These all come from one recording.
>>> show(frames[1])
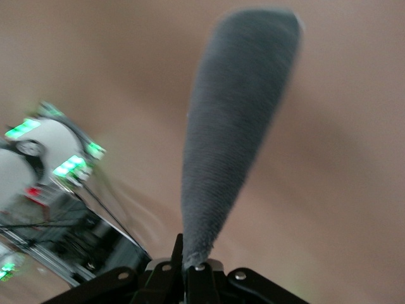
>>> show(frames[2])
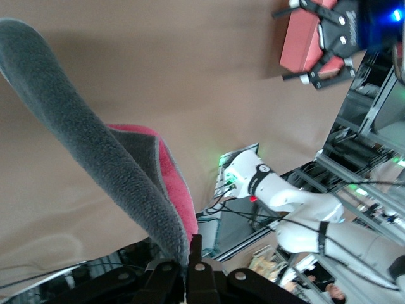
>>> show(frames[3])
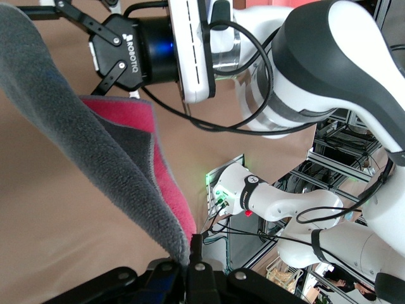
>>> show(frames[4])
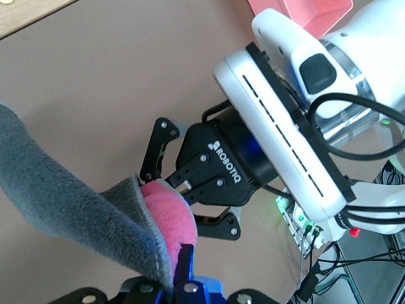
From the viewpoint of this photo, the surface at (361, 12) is 258 mm away.
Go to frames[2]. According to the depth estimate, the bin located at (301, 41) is 743 mm from the camera.
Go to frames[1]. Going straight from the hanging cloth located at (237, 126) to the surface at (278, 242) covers 591 mm.
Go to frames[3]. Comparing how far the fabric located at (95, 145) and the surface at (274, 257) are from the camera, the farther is the surface at (274, 257).
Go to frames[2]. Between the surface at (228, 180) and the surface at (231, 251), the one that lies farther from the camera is the surface at (231, 251).
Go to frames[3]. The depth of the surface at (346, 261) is 502 mm.
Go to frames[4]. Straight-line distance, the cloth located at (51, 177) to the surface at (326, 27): 853 mm.
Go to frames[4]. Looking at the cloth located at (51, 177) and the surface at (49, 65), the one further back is the surface at (49, 65).
